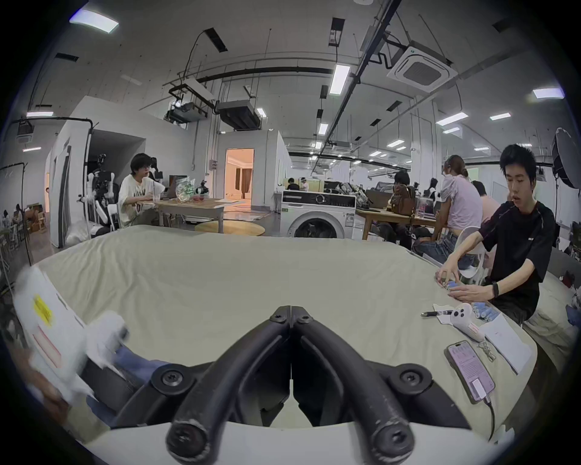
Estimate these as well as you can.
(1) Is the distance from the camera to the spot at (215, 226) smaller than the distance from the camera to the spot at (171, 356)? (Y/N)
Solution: N
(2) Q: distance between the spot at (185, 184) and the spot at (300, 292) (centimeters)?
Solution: 117.2cm
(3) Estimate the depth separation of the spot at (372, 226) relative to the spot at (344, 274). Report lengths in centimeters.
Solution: 156.4cm
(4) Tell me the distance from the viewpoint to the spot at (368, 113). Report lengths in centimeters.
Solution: 614.7cm
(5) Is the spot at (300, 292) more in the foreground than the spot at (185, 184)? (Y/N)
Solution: Y
